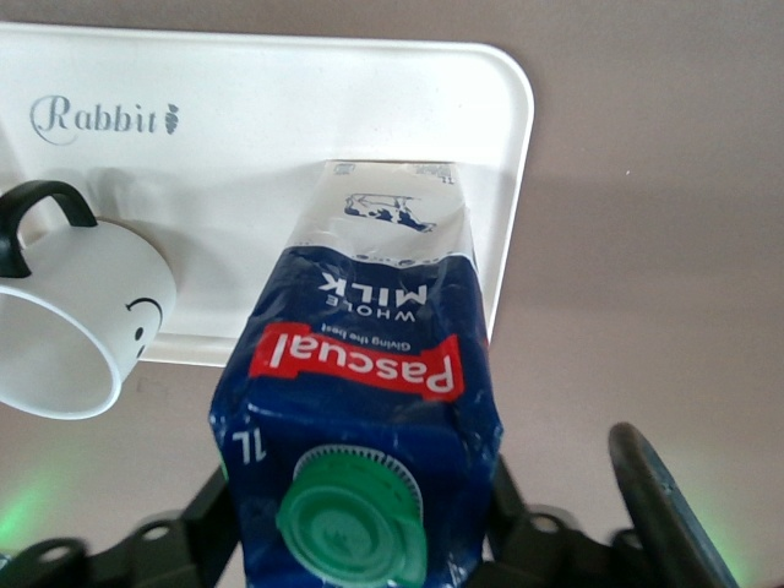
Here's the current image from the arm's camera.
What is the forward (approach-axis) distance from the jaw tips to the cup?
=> Approx. 9.2 centimetres.
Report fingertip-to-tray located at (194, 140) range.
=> The fingertips are 20.9 centimetres from the tray.
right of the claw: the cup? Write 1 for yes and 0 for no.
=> 0
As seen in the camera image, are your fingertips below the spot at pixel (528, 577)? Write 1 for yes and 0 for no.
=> 0.
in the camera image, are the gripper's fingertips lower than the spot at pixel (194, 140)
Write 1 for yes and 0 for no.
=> 1.
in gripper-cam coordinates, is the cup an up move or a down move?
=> Move up in the image.
